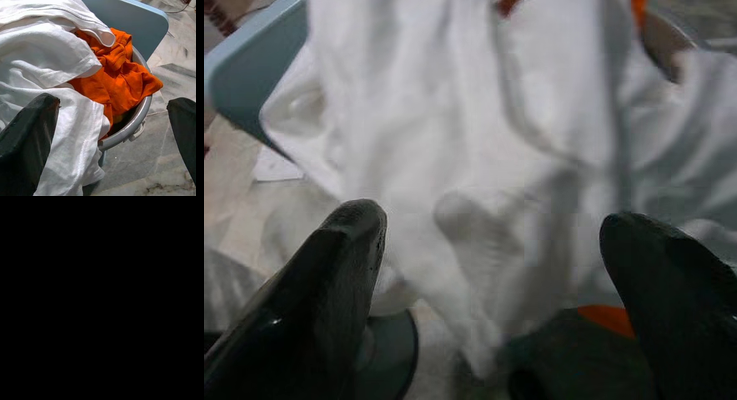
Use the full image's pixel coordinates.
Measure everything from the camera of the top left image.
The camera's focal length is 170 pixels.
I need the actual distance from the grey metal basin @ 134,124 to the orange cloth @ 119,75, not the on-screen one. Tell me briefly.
Somewhere around 11.1 cm.
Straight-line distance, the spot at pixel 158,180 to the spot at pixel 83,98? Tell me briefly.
73.1 cm or so.
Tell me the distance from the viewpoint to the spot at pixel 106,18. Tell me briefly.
It's 41.6 cm away.
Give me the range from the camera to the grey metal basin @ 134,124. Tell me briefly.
Around 27.5 cm.
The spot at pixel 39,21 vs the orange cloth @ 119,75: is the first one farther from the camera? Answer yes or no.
No
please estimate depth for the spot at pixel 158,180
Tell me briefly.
76.7 cm or so.
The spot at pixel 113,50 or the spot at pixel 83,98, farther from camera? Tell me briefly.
The spot at pixel 113,50, I'd say.
